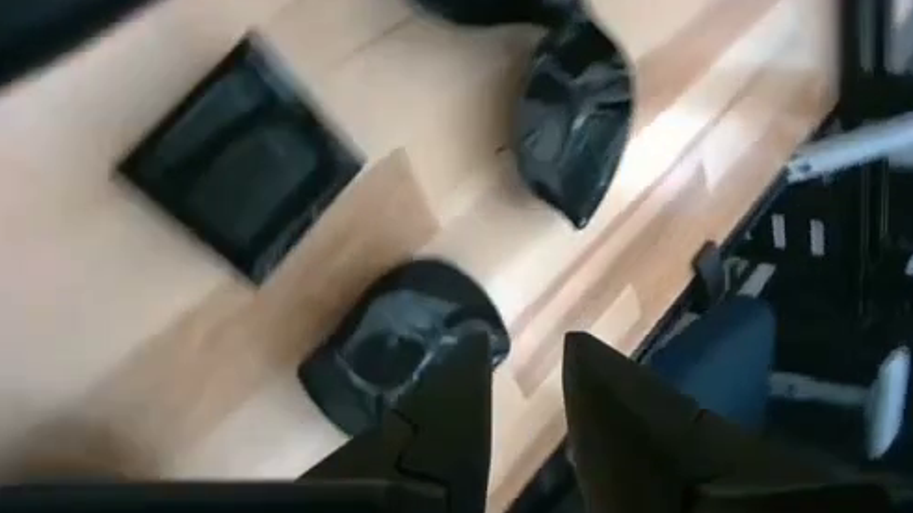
Prompt: Looking at this image, is the square plate at pixel (240, 160) placed to the right or the left of the rounded plate at pixel (400, 337)?
Response: left

Prompt: Vertically in the image, from the square plate at pixel (240, 160) to the rounded plate at pixel (400, 337): up or down?
Response: down

Prompt: If the gripper moves 9.1 cm forward, will its fingertips undershoot the rounded plate at pixel (400, 337)? Reply YES or NO.
Response: YES

